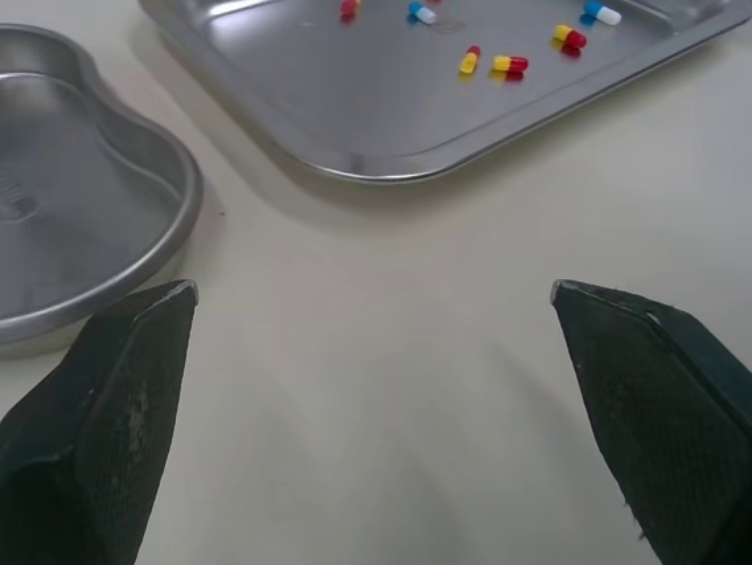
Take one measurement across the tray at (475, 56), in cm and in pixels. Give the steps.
True span ≈ 22.6 cm
Edges: (185, 56), (676, 56)
Span in the image = 676 - 185 = 491 px
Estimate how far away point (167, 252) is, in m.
0.152
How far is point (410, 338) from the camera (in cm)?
16.4
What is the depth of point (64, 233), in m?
0.183
